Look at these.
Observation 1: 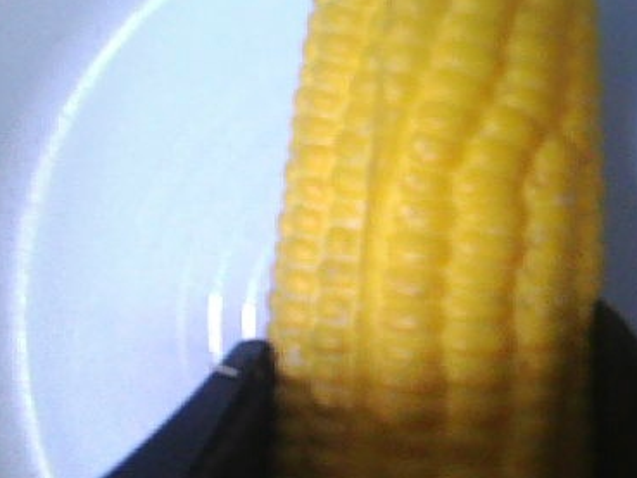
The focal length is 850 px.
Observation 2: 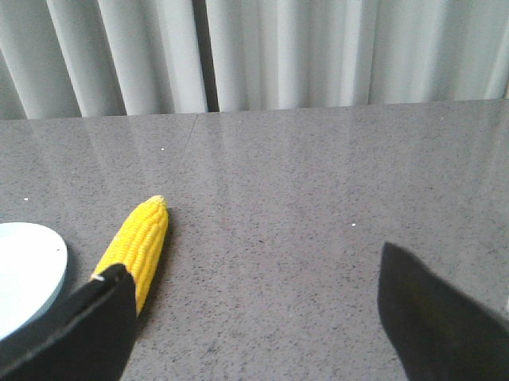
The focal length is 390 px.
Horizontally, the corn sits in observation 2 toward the left.
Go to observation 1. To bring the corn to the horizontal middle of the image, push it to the left.
